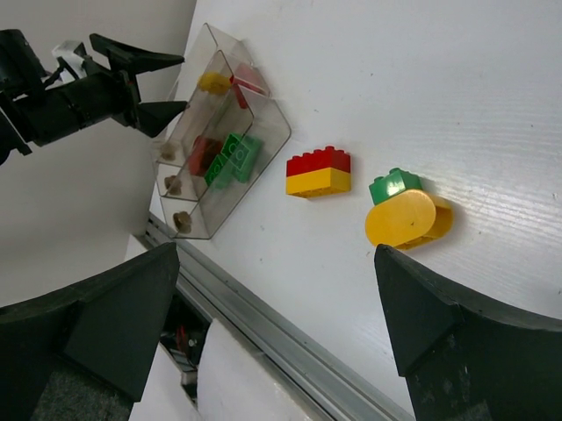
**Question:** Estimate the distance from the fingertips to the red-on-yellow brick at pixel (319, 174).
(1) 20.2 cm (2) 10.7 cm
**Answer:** 1

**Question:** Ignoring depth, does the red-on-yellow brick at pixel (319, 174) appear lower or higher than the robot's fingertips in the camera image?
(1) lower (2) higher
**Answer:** 2

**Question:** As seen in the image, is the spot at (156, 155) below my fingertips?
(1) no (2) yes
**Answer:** 1

